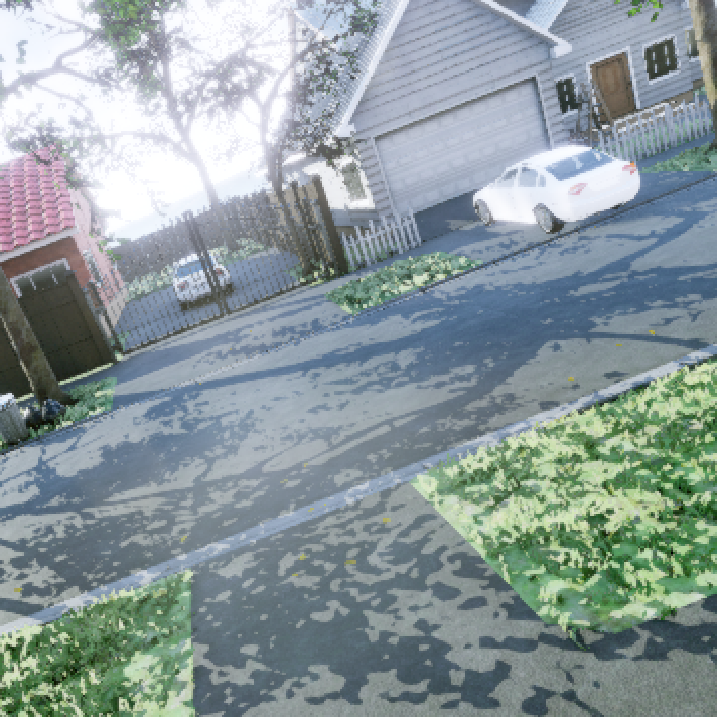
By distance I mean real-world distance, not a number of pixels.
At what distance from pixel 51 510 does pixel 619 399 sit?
23.6 feet

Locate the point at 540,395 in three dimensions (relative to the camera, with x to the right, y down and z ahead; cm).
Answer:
(193, 42, 753)

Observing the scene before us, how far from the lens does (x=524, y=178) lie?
16611 millimetres

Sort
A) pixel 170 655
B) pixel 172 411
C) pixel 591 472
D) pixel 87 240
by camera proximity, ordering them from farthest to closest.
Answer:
pixel 87 240 > pixel 172 411 > pixel 591 472 > pixel 170 655

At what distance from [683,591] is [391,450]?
3.48m

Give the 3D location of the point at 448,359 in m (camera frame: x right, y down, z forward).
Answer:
(1.18, 0.03, 9.42)

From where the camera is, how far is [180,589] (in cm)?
571

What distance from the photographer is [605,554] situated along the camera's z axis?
4.61 m

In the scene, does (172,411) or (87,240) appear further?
(87,240)

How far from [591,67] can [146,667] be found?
2650 cm

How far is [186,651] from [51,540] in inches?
147

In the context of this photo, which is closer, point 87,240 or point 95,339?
point 95,339

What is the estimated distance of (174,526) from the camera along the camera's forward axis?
6970 millimetres

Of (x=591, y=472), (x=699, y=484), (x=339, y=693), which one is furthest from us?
(x=591, y=472)

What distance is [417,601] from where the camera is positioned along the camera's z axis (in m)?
4.68

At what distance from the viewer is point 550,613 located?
4.27 m

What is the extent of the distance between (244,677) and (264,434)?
4.62 m

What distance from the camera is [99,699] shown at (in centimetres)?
451

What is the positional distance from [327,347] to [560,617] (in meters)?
8.18

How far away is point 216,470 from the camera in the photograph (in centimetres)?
810

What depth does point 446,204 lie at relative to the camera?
19528 mm

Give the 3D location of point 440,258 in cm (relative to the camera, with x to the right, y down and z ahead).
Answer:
(177, -231, 1572)

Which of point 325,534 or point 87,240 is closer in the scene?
point 325,534
